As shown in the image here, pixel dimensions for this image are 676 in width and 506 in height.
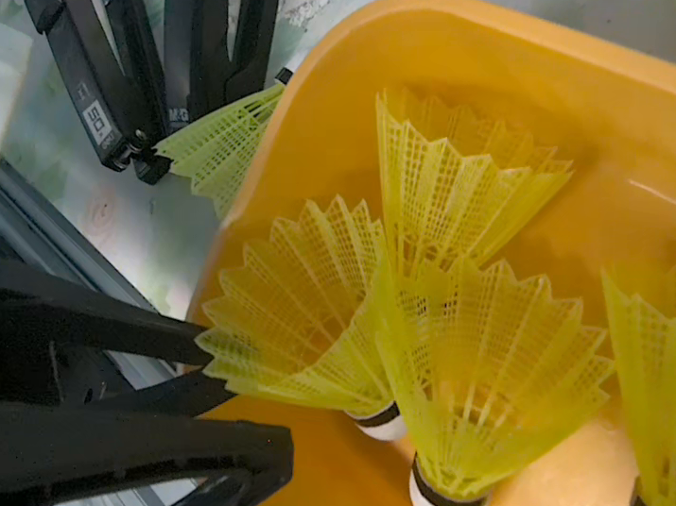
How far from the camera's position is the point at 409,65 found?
0.662 feet

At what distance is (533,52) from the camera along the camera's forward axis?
6.41 inches

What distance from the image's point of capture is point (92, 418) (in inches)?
5.31

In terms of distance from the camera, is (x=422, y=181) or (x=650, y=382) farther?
(x=422, y=181)

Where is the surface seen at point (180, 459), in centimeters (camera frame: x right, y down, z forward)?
(-3.5, 4.3, 14.4)

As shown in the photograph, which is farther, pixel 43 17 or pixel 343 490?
pixel 43 17

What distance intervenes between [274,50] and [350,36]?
126mm

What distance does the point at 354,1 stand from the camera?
285 millimetres

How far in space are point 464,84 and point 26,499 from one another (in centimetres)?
15.9

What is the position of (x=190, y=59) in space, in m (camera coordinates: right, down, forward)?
(-0.065, -0.082, 0.287)

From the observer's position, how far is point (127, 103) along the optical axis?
0.334 m

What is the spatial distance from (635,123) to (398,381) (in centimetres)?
8.9

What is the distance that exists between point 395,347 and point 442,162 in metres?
0.052

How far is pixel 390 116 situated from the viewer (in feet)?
0.633

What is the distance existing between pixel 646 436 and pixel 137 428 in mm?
120

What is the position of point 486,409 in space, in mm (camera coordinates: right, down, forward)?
(41, 40, 174)

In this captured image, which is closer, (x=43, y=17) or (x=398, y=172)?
(x=398, y=172)

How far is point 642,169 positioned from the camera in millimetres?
194

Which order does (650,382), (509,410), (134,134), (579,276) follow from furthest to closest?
(134,134)
(579,276)
(509,410)
(650,382)

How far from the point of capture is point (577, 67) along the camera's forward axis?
15.5cm

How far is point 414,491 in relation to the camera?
0.675ft

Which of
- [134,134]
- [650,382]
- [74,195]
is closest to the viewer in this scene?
[650,382]
